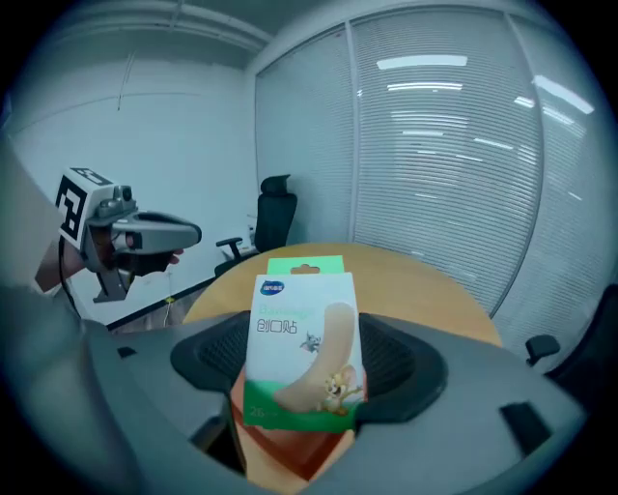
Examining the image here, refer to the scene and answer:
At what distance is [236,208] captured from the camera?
5.565 ft

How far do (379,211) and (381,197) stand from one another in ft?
0.28

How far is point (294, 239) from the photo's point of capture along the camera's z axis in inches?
55.99

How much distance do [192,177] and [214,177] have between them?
24.7cm

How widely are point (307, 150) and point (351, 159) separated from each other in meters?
0.39

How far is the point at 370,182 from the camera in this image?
824 mm

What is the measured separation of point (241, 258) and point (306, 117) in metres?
1.36

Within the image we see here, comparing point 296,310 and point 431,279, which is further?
point 431,279

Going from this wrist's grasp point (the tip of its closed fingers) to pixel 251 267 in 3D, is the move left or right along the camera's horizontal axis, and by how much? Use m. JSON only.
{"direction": "left", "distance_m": 0.247}

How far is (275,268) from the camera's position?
10.6cm

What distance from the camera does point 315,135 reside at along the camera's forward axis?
949 mm

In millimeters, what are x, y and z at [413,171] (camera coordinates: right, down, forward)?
(580, -396, 649)

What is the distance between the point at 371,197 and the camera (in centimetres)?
85.3

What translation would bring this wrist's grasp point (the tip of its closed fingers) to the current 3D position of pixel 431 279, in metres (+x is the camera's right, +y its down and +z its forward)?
(0.528, 0.100, 0.393)

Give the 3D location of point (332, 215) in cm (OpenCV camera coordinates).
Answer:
(18.6, -21.6, 107.6)

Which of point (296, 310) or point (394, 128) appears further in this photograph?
point (394, 128)

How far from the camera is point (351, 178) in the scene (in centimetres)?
89.8

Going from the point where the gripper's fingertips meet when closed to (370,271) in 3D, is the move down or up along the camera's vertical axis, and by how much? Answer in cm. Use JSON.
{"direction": "down", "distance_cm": 6.4}

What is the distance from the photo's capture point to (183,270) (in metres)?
1.34

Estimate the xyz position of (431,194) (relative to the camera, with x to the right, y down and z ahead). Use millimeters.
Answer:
(666, -265, 628)

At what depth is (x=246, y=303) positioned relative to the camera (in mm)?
422

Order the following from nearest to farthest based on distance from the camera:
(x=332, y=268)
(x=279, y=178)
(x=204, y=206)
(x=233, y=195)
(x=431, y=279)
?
(x=332, y=268), (x=431, y=279), (x=279, y=178), (x=204, y=206), (x=233, y=195)

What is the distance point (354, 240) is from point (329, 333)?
99.7 cm

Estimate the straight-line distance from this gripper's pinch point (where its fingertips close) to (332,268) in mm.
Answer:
43

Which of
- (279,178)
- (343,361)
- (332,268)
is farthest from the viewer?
(279,178)

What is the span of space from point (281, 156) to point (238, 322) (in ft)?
4.71

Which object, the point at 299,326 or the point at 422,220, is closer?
the point at 299,326
